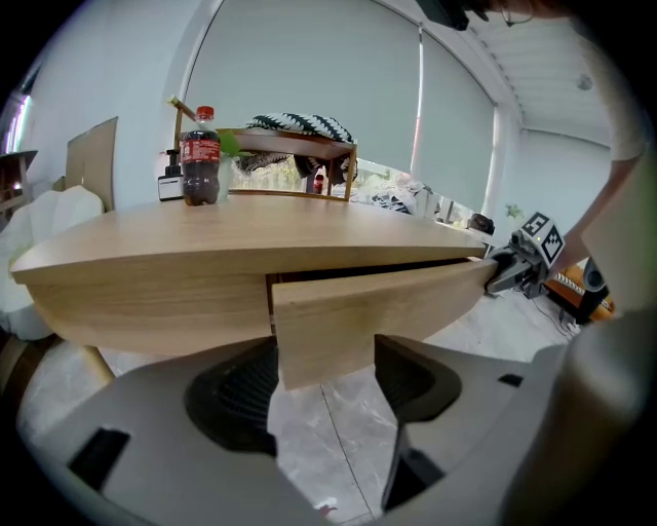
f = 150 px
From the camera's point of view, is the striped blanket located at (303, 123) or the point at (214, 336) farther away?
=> The striped blanket located at (303, 123).
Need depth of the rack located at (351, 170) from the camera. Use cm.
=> About 58.6 cm.
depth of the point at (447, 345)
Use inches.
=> About 20.8 in.
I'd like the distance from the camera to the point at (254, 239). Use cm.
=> About 8.4 cm.
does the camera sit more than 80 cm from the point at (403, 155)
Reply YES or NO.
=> YES.
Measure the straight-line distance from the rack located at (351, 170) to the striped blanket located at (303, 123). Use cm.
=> About 26.5 cm.
